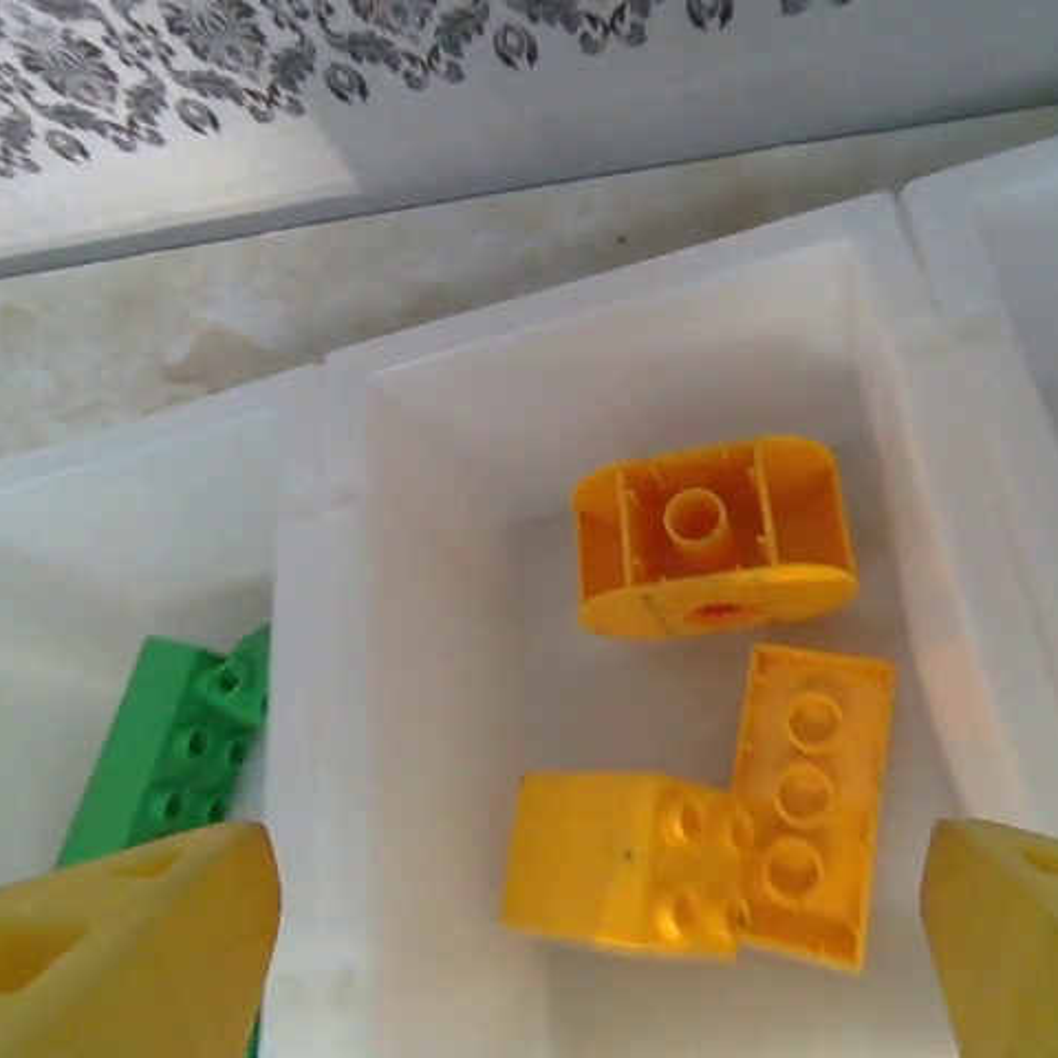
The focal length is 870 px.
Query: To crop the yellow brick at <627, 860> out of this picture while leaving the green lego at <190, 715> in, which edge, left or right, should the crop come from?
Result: right
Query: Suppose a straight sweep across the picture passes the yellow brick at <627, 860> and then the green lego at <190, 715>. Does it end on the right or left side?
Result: left
